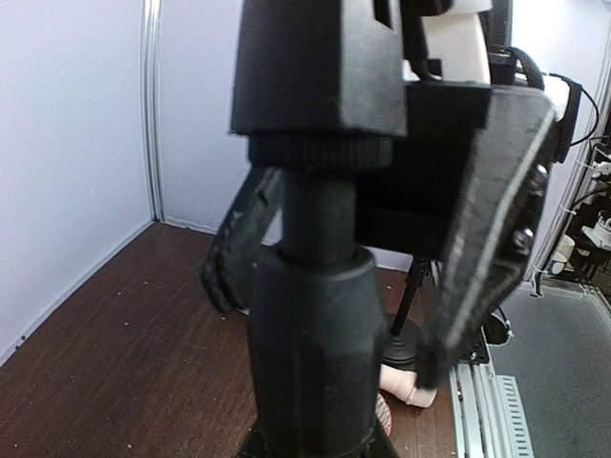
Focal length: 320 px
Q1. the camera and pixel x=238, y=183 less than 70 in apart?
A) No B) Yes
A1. B

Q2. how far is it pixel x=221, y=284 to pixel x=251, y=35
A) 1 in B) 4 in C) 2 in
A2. C

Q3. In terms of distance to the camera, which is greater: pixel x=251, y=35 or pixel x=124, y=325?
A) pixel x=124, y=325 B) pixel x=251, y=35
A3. A

